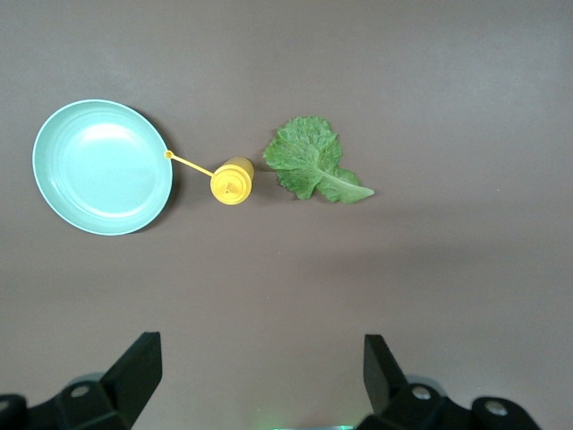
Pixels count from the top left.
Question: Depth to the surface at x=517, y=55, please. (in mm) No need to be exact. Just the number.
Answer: 523

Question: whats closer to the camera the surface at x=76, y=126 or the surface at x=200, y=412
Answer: surface at x=76, y=126

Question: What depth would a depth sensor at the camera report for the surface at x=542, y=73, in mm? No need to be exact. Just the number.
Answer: 532

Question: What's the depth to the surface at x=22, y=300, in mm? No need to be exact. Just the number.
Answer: 571

